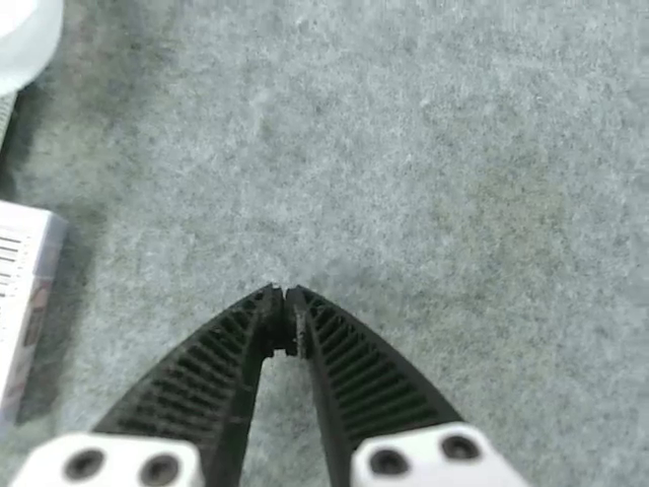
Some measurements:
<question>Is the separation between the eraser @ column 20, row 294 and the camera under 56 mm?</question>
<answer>no</answer>
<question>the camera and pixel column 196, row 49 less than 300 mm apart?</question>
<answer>yes</answer>
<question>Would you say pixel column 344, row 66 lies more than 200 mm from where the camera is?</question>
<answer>no</answer>
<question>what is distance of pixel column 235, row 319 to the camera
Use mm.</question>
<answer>117</answer>
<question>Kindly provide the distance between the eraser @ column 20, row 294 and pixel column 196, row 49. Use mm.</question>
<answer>88</answer>
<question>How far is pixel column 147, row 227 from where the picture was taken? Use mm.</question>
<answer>136</answer>
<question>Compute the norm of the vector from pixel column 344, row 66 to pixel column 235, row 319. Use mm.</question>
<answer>91</answer>
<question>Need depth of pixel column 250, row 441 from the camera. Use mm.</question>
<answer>136</answer>
